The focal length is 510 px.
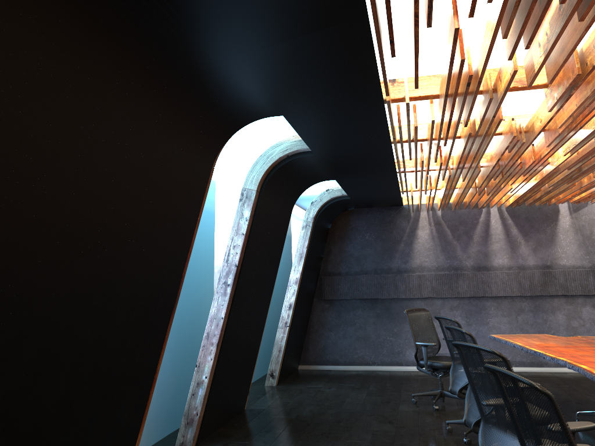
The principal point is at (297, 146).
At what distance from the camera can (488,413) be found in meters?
3.27

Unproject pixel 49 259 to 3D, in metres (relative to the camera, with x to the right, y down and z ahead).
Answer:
(-1.32, 0.60, 2.71)

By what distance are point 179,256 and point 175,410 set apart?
2872 mm

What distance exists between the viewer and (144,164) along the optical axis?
3.42m

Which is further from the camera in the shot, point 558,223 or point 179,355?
point 558,223

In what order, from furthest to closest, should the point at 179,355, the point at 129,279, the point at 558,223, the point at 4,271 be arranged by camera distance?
1. the point at 558,223
2. the point at 179,355
3. the point at 129,279
4. the point at 4,271

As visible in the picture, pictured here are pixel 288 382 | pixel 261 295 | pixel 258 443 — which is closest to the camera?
pixel 258 443

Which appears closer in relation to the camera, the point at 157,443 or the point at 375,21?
the point at 375,21

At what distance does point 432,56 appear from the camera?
4.57 meters

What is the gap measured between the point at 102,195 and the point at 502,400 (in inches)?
107

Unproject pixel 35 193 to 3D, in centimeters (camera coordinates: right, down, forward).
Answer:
(-130, 23, 253)

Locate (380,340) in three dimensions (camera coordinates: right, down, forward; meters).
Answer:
(1.58, 3.70, 9.70)

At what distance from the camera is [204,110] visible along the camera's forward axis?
3.87m

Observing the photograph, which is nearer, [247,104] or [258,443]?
[247,104]

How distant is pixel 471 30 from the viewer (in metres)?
4.12

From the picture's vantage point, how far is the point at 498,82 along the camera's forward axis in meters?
3.86

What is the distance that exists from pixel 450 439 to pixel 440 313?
4408 mm

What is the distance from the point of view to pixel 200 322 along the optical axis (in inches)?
268

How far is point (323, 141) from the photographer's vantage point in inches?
207

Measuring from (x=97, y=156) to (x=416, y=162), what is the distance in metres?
3.80

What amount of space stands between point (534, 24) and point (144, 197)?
8.66 ft

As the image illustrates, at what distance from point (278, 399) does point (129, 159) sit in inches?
217

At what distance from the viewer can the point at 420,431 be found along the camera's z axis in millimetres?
5623
